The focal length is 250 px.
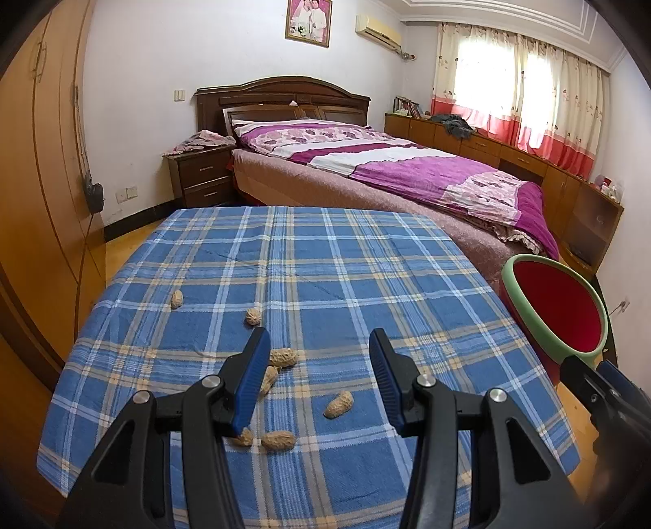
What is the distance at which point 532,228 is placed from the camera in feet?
1.92

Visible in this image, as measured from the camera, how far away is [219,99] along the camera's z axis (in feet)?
4.97

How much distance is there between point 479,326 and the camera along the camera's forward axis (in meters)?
0.26

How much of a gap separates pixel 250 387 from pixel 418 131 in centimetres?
355.2

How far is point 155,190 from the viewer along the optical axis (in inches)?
60.92

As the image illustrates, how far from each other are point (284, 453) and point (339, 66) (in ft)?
10.19

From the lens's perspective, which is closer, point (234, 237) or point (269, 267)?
point (269, 267)

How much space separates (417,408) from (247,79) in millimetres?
2343

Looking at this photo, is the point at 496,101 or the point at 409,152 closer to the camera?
the point at 409,152

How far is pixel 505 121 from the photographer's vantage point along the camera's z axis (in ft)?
6.88

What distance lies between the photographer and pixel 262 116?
178.4 cm

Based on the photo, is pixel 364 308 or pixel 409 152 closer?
pixel 364 308

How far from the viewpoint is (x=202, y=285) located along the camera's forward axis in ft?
0.95

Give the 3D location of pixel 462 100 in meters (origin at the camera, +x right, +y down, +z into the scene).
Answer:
(1.879, -2.273, 2.399)

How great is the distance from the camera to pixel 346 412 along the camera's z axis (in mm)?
180

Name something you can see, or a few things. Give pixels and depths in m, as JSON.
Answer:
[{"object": "plaid-covered bench", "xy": [326, 260], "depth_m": 0.353}]

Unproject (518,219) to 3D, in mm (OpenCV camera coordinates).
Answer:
(643, -164, 626)

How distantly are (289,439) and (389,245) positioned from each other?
32.7 centimetres
